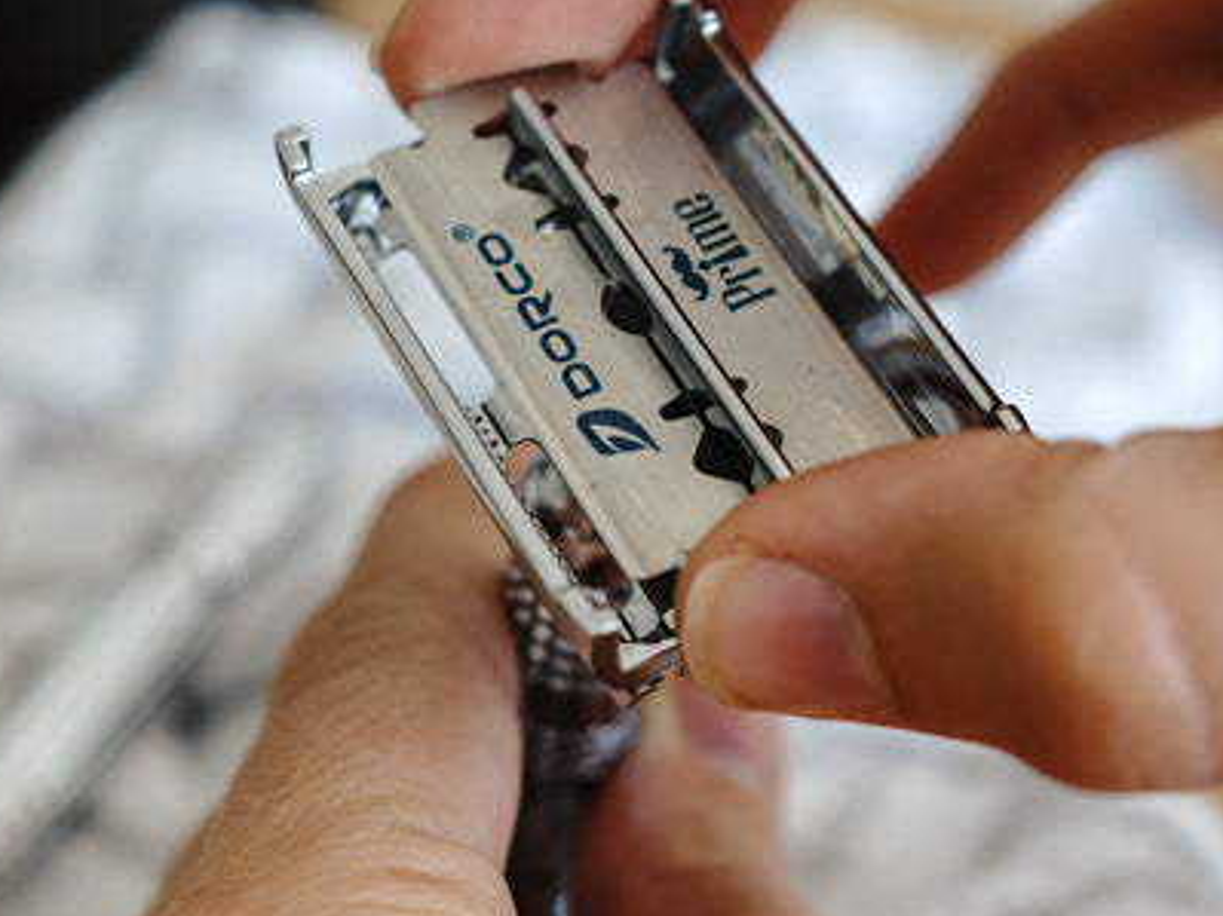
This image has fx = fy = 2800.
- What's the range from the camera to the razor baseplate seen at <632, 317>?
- The depth is 0.201 meters.
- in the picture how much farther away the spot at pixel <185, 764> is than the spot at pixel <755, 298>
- I'd say 0.074 meters.
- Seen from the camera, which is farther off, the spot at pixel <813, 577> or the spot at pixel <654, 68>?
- The spot at pixel <654, 68> lies farther out.
